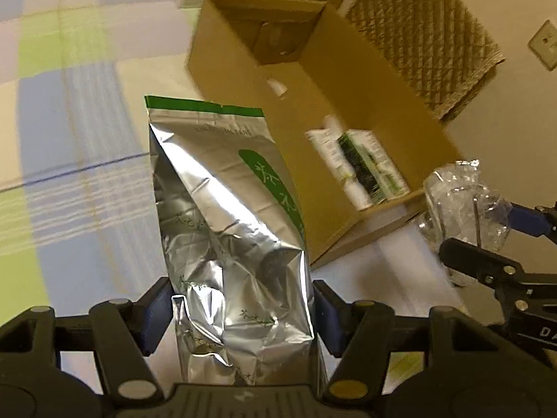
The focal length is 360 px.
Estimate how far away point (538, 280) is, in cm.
14.5
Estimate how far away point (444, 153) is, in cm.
40.6
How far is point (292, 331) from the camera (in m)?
0.12
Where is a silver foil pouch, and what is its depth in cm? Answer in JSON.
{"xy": [230, 219], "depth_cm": 13.7}
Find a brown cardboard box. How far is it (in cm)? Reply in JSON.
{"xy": [323, 62], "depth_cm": 55.1}
